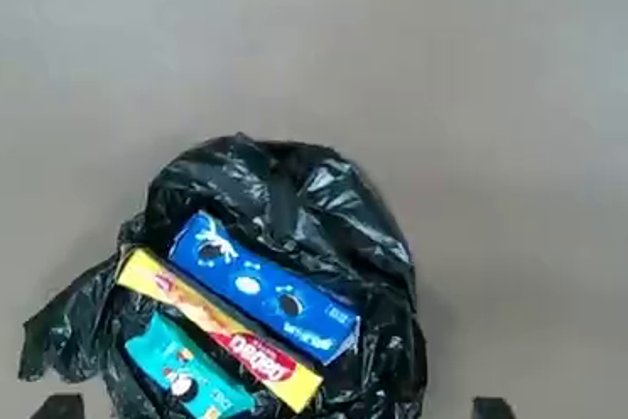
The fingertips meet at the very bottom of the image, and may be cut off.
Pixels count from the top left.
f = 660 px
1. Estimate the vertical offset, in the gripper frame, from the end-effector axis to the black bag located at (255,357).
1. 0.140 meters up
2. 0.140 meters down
2.
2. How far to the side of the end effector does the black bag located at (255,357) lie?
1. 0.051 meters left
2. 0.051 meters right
1.
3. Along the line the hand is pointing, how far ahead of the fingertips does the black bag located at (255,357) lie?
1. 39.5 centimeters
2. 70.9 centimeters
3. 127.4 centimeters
1.
